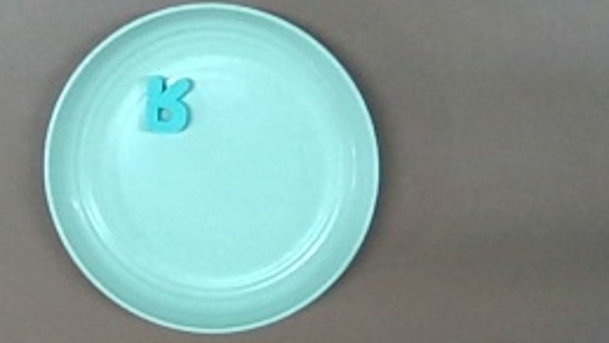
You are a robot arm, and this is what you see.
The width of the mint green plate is 0.202 m.
